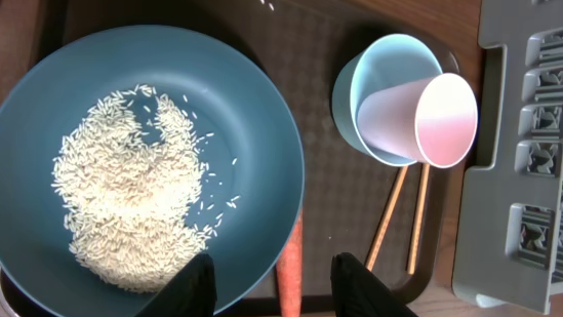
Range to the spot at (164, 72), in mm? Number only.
242

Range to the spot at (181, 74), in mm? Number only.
247

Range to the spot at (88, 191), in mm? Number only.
231

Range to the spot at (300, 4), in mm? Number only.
302

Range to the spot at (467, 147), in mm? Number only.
286

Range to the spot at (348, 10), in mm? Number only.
326

